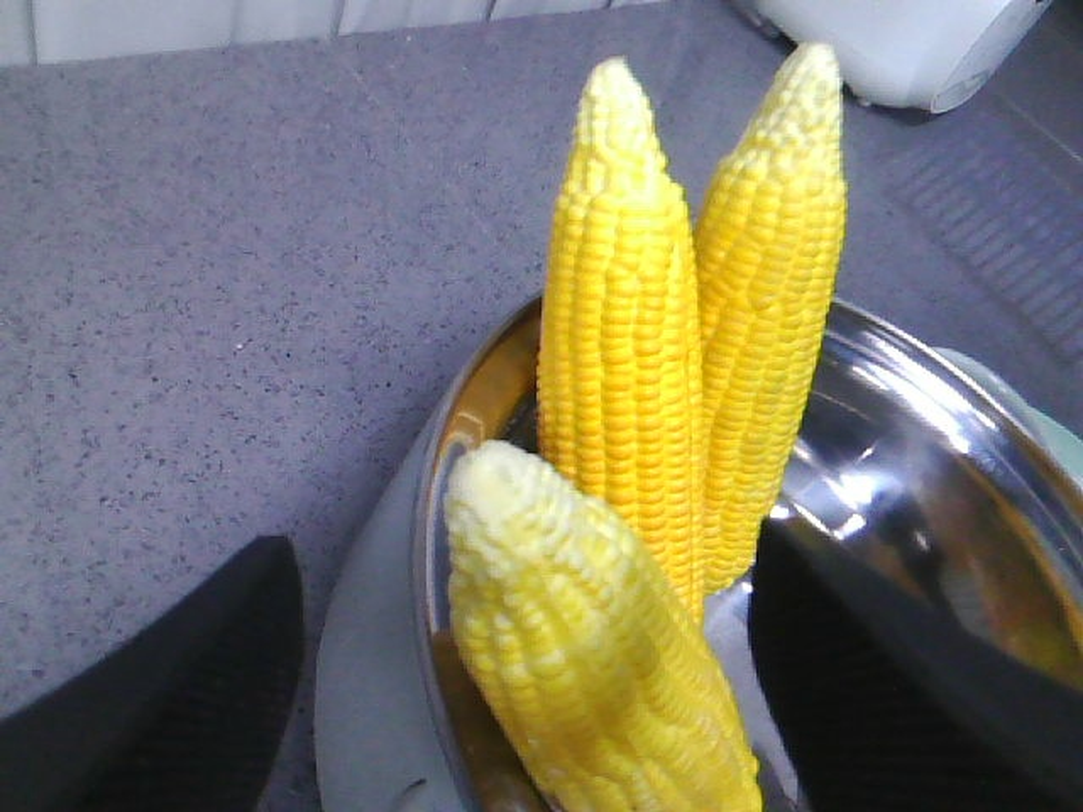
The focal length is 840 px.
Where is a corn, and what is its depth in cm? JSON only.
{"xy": [596, 672], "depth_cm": 14.8}
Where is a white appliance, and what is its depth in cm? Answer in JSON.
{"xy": [923, 54], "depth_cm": 67.3}
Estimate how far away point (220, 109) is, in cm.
45.9
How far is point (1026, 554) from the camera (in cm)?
28.6
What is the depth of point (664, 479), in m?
0.231
